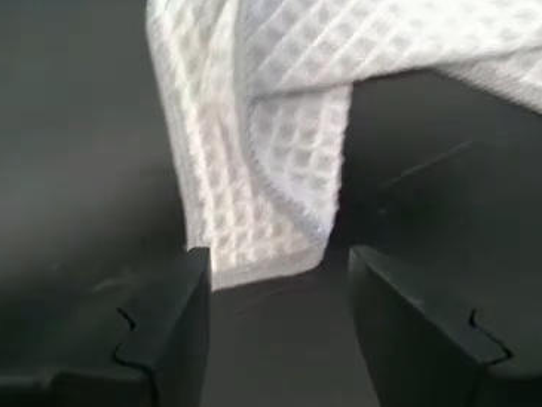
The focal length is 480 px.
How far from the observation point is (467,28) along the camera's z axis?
136mm

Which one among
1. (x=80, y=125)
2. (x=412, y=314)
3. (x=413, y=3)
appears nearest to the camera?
(x=412, y=314)

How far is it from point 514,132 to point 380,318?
3.78 inches

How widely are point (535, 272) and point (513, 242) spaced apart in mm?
12

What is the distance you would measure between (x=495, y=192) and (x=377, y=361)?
90mm

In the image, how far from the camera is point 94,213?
0.163 meters

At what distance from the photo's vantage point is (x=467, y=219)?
159mm

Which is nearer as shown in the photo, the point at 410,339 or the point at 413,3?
the point at 410,339

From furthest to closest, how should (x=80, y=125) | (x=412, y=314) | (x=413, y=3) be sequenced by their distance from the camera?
(x=80, y=125) > (x=413, y=3) > (x=412, y=314)

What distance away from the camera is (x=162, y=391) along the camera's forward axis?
63 millimetres

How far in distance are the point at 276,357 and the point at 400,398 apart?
90 mm

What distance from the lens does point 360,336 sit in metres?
0.101

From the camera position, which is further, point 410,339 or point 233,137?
point 233,137

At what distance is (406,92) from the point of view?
0.154m

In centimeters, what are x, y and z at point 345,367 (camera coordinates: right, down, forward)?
(2.5, 5.6, 16.9)

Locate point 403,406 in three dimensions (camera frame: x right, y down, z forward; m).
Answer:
(0.022, 0.034, 0.082)

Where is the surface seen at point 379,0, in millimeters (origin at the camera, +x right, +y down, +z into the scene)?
(30, -56, 132)

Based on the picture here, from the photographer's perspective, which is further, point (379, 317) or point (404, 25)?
point (404, 25)

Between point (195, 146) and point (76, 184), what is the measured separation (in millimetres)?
50

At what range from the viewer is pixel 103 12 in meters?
0.153

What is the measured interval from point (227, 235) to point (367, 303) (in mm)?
62

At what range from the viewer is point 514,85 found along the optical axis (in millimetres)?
147

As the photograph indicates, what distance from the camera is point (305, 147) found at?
0.466 feet
